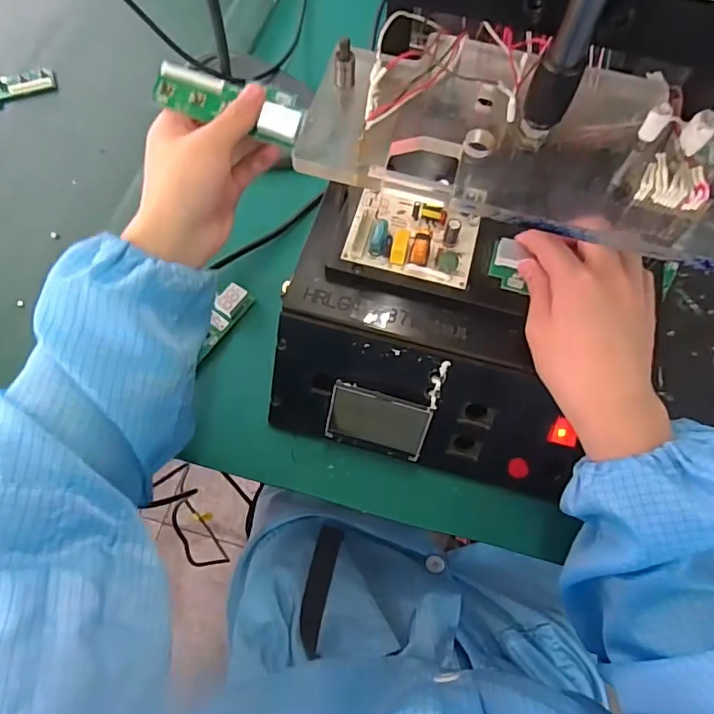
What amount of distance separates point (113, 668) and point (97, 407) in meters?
0.132

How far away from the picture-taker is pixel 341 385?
370 millimetres

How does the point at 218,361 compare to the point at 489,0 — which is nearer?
the point at 489,0

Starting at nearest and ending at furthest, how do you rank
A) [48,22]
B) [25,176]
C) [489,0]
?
[489,0], [25,176], [48,22]

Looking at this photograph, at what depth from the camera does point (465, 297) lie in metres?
0.363

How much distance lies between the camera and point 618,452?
29.7cm

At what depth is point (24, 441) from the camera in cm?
27.6

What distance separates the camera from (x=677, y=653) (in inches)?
11.04

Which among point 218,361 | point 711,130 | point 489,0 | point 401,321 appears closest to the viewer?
point 711,130

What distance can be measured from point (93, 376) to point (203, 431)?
0.120 meters

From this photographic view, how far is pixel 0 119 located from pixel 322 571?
1.856 ft

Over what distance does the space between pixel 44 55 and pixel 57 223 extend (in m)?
0.228

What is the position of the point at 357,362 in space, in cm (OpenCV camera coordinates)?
(0.1, 0.5, 36.7)

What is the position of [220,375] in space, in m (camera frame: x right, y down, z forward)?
(-0.109, 0.016, 0.423)

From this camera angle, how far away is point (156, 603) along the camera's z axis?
0.293 m

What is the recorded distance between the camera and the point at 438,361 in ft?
1.161

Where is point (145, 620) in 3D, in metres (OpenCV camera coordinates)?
(-0.114, 0.143, 0.279)

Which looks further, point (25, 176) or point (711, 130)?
point (25, 176)

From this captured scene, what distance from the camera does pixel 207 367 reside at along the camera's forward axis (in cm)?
42.7

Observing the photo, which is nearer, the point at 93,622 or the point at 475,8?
the point at 93,622

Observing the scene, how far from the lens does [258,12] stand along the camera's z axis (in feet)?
2.010

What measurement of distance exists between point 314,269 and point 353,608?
1.147ft

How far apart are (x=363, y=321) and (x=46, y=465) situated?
20.5 cm
